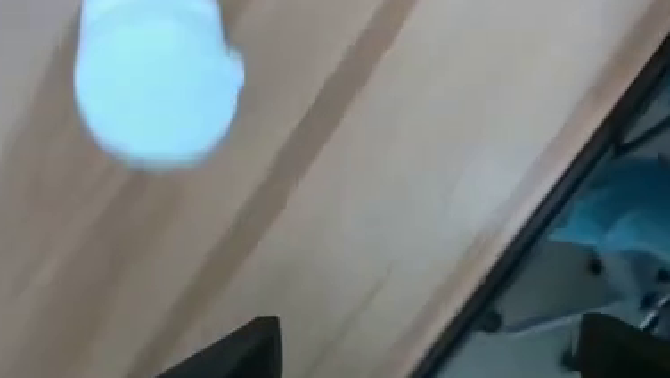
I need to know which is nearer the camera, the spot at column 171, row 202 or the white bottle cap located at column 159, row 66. Of the spot at column 171, row 202 and the white bottle cap located at column 159, row 66, the lower depth value goes to the white bottle cap located at column 159, row 66.
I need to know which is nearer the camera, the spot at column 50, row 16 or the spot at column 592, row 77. Of the spot at column 50, row 16 and the spot at column 592, row 77, the lower depth value goes to the spot at column 50, row 16.
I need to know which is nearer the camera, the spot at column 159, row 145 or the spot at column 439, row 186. Of the spot at column 159, row 145 and the spot at column 439, row 186, the lower depth value goes to the spot at column 159, row 145.
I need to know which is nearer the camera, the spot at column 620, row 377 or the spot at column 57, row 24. Of the spot at column 620, row 377 and the spot at column 57, row 24, the lower depth value goes to the spot at column 620, row 377.
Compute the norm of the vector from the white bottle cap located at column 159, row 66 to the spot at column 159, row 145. The distance of the white bottle cap located at column 159, row 66 from the spot at column 159, row 145 is about 0.8 inches.
